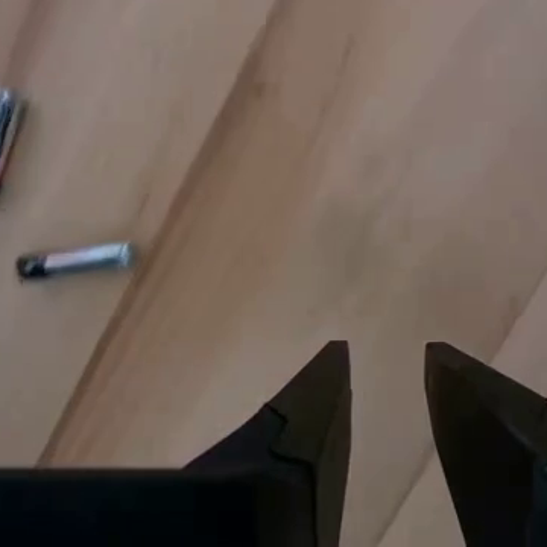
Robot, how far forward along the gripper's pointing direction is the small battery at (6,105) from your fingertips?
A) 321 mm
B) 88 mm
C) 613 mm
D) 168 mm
B

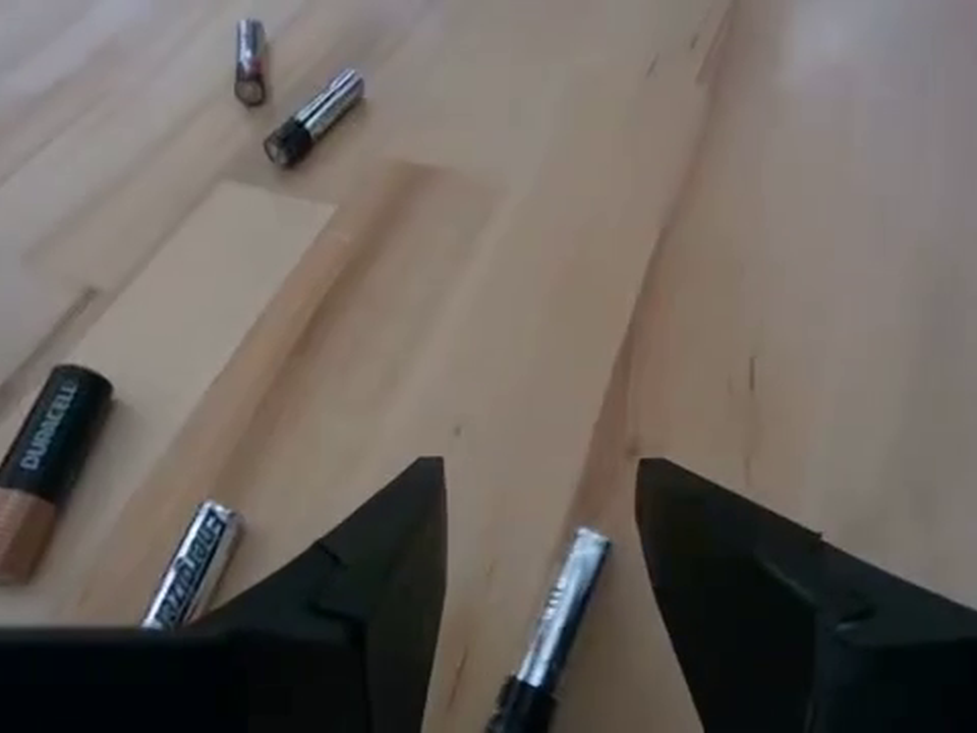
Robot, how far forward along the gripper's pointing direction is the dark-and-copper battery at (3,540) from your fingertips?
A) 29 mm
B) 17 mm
B

